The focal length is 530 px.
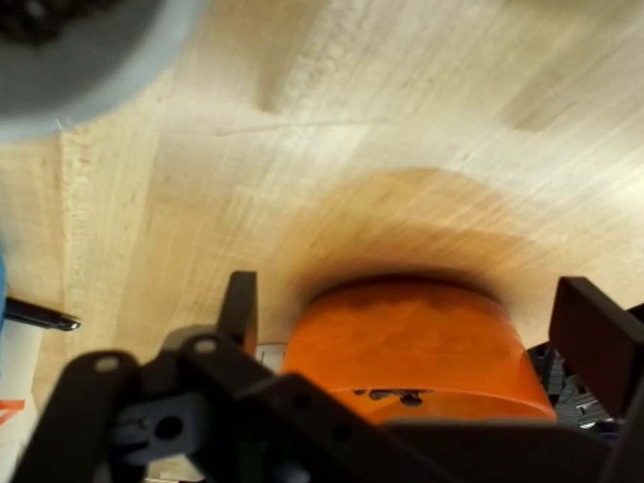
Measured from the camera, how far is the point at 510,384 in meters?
0.198

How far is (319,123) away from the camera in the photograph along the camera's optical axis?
0.144 m

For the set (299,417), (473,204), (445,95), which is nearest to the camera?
(299,417)

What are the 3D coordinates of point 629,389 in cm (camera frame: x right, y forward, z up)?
(7.2, 12.7, -3.5)

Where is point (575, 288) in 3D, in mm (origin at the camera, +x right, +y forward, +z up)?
(70, 150, -13)

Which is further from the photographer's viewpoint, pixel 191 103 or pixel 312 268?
pixel 312 268

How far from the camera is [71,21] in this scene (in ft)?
0.223

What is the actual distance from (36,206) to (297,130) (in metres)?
0.106

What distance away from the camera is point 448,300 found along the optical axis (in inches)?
8.47

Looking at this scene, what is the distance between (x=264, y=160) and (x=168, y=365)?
70mm

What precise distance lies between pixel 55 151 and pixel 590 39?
0.483 feet

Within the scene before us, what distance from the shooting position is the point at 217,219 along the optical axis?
0.620 feet

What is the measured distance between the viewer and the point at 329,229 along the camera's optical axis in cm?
19.0

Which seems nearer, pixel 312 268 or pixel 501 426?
pixel 501 426

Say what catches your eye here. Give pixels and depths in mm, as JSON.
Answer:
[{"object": "black pen", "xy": [41, 314], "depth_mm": 272}]

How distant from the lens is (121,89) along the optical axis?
2.46 inches

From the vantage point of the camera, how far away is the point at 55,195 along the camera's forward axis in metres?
0.183

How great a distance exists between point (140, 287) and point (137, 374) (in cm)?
14.6
